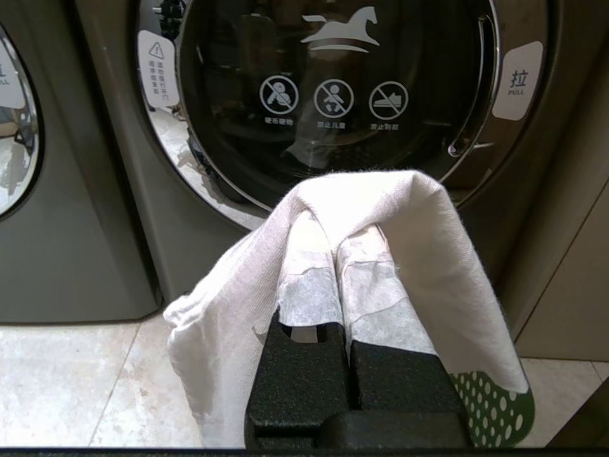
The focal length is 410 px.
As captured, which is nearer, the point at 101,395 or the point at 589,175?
the point at 589,175

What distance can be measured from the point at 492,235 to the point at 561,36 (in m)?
0.315

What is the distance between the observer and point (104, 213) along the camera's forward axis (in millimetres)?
750

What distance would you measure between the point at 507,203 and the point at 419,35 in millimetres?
310

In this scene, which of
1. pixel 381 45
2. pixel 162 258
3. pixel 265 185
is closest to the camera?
pixel 381 45

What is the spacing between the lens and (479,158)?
60.4 cm

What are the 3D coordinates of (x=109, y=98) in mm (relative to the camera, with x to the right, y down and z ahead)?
(-283, -189, 597)

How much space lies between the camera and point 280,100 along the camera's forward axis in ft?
1.861

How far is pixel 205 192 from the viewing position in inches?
25.96

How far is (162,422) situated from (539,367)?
77.8cm

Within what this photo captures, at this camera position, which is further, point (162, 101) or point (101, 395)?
point (101, 395)

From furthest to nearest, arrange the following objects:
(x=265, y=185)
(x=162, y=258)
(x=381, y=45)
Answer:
(x=162, y=258) → (x=265, y=185) → (x=381, y=45)

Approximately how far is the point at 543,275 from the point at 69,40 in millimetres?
846

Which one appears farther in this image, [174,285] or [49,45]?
[174,285]

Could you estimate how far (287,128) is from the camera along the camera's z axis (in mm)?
592

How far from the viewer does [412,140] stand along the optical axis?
1.973ft

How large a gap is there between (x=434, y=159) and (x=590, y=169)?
0.231 metres

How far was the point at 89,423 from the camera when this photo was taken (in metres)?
0.774

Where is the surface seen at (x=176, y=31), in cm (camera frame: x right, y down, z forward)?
(-15.9, -24.5, 51.2)

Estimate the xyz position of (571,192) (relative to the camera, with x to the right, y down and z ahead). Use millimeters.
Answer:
(416, -56, 651)

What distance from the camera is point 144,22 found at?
20.03 inches

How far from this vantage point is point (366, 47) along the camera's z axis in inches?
20.68

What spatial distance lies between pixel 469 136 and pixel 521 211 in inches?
7.36
